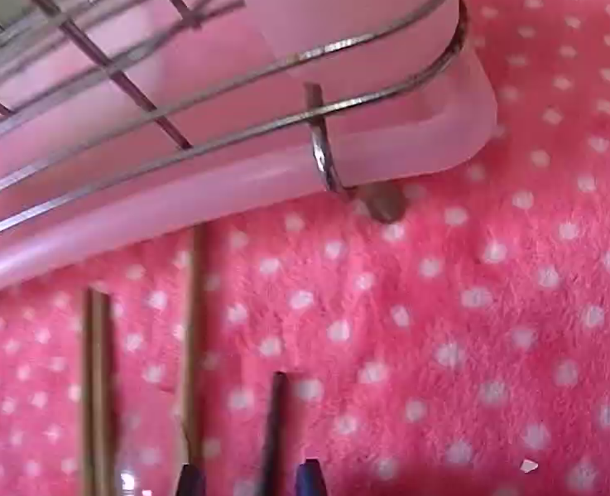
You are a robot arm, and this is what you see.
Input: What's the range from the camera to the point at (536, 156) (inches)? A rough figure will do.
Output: Somewhere near 6in.
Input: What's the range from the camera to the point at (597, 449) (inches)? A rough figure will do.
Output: Somewhere near 4in.
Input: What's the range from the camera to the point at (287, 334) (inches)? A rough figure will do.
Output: Somewhere near 6in.
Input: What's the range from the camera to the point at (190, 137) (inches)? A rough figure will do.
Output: Somewhere near 6in.
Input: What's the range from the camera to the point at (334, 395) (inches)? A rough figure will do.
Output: Somewhere near 6in.
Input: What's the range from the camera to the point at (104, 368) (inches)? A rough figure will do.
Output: Somewhere near 7in.
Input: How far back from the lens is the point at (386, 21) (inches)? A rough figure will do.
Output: That's 4in.
